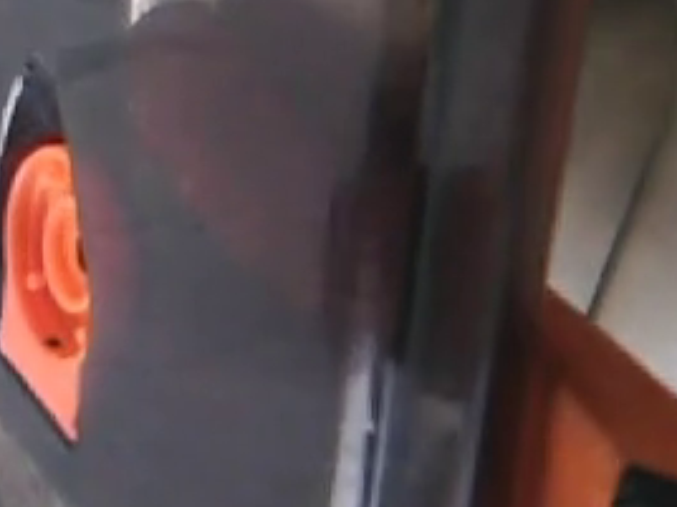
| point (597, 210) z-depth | 0.191 metres |
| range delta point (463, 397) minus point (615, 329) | -0.093 metres |
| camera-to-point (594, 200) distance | 0.190 metres |
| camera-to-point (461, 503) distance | 0.117 metres |
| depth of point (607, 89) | 0.176 metres |
